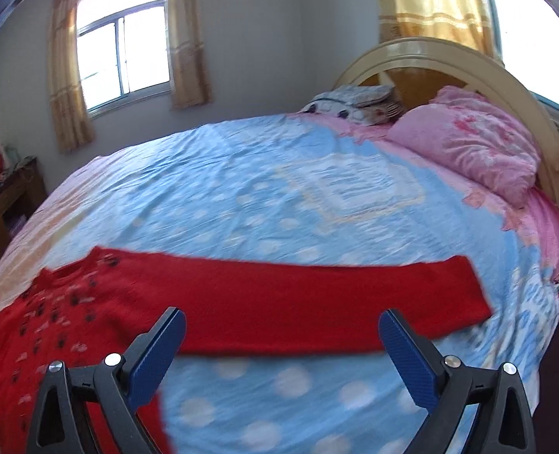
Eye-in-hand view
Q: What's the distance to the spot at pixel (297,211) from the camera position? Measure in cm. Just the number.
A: 34.5
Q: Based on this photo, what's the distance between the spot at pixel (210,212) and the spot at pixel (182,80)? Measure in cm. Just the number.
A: 173.8
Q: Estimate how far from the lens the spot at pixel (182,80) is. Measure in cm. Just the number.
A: 149.8
